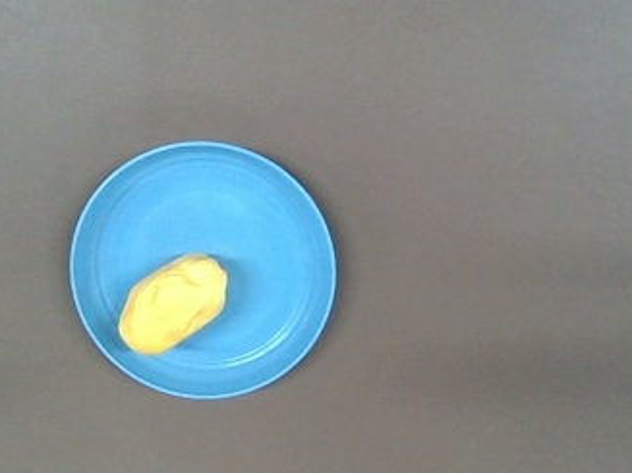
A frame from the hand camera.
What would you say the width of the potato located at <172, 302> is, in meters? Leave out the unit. 0.053
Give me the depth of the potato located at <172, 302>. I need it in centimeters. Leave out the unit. 53.2
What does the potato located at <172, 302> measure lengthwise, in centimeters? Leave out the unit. 8.7
